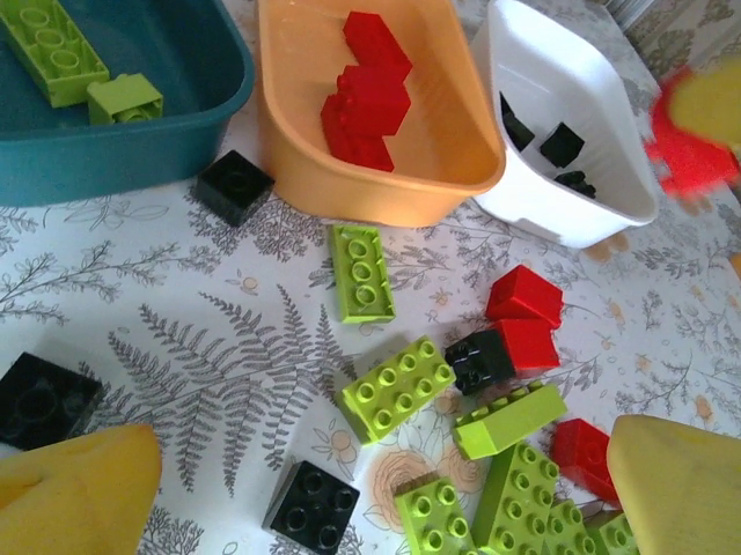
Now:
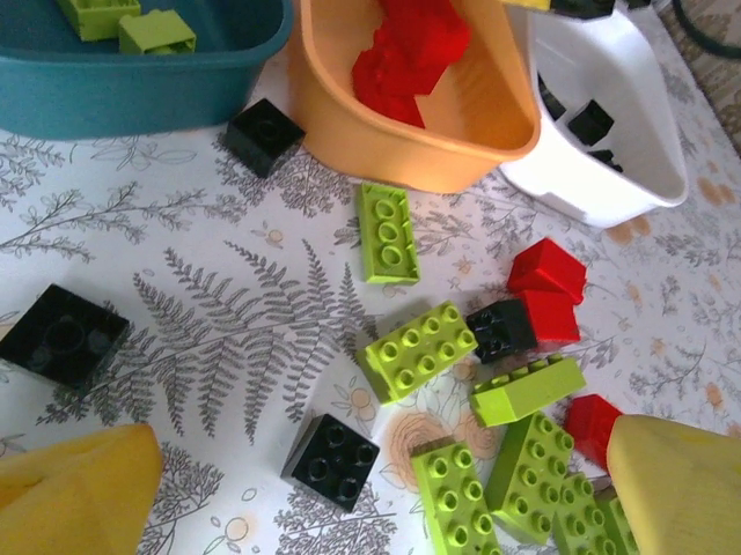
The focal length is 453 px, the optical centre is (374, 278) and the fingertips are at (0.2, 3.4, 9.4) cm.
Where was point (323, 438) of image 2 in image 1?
[301, 486]
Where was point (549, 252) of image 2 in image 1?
[523, 279]
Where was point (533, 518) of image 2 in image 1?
[520, 552]
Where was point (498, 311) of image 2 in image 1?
[474, 343]
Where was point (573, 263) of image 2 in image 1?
[549, 287]
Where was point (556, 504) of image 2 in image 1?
[543, 536]
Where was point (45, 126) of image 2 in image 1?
[17, 195]
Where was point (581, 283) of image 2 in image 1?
[558, 308]
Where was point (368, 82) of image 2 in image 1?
[336, 125]
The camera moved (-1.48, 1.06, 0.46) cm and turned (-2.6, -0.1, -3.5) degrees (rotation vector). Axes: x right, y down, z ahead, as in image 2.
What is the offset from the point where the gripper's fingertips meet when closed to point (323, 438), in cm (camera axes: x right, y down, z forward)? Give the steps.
Same point in image 1: (301, 486)
Lens distortion: small
With the camera's turn undone = (301, 486) rotated by (2.6, 0.1, 3.5) degrees = (292, 457)
Disparity in x = 292 - 323 = -31 px
Pixels from centre = 292 - 374 = -82 px
Depth = (focal length * move right - pixels from centre * move ahead) / disparity = (453 * (-1.48) - (-82) * 0.46) / (-31) = (-670.44 - (-37.72)) / (-31) = -632.72 / (-31) = 20.4 cm
Right of the camera = (x - centre x) * depth / focal length = (323 - 374) * 20.4 / 453 = -2.3 cm
Down from the camera = (y - centre y) * depth / focal length = (438 - 278) * 20.4 / 453 = 7.2 cm
Offset = (right, down, depth) - fingertips = (-2.3, 7.2, 20.4) - (0.2, 3.4, 9.4) = (-2.5, 3.8, 11.0) cm
Between the fingers? no
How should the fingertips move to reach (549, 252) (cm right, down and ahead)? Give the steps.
Same point in image 1: (523, 279)
Lens distortion: small
With the camera's turn undone = (523, 279) rotated by (2.6, 0.1, 3.5) degrees = (524, 268)
Disparity in x = 524 - 549 = -25 px
Pixels from centre = 524 - 374 = 150 px
Depth = (focal length * move right - pixels from centre * move ahead) / disparity = (453 * (-1.48) - 150 * 0.46) / (-25) = (-670.44 - 69) / (-25) = -739.44 / (-25) = 29.6 cm
Right of the camera = (x - centre x) * depth / focal length = (549 - 374) * 29.6 / 453 = 11.4 cm
Down from the camera = (y - centre y) * depth / focal length = (252 - 278) * 29.6 / 453 = -1.7 cm
Offset = (right, down, depth) - fingertips = (11.4, -1.7, 29.6) - (0.2, 3.4, 9.4) = (11.2, -5.1, 20.2) cm
Between the fingers? no
